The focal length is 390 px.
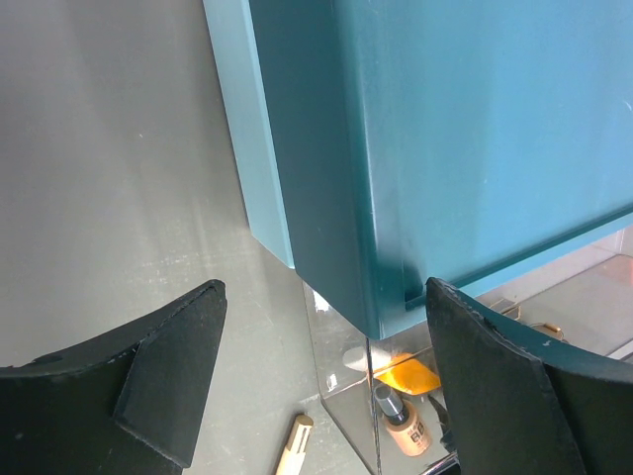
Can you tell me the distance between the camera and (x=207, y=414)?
308 mm

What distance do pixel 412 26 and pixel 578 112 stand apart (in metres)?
0.097

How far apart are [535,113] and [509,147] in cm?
1.9

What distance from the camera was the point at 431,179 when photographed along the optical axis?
14.3 centimetres

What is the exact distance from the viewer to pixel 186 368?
108mm

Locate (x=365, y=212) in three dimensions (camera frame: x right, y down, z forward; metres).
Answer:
(0.016, -0.009, 0.137)

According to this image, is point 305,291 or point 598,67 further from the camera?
point 305,291

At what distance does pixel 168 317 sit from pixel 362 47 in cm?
9.7

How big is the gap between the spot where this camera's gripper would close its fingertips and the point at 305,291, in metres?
0.172

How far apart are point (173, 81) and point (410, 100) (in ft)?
0.546

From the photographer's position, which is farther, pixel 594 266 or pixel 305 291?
pixel 594 266

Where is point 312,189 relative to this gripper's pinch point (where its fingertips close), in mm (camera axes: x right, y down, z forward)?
(-5, -40, 20)

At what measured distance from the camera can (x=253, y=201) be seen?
0.253m

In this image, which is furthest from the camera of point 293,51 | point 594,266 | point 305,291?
point 594,266

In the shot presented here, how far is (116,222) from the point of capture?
0.790 ft

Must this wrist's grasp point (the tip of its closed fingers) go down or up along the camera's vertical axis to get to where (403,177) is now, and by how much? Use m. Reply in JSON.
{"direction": "up", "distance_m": 0.041}

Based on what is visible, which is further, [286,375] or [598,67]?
[286,375]

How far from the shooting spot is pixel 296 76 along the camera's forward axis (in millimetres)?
154

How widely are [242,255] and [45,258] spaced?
122 mm

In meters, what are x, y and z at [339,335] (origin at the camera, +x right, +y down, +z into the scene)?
(0.016, 0.088, 0.348)

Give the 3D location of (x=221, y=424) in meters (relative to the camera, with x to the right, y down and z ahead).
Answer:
(-0.083, 0.153, 0.317)

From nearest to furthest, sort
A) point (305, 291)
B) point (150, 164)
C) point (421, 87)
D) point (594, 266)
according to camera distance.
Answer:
point (421, 87) → point (150, 164) → point (305, 291) → point (594, 266)

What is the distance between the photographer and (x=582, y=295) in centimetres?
52.0

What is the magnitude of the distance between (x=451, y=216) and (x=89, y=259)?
216 mm

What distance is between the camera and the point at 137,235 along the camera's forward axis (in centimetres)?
24.8

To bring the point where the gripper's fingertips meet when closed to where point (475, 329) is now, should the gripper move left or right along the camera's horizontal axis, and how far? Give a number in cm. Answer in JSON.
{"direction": "right", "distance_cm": 3.8}

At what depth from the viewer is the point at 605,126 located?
7.16 inches
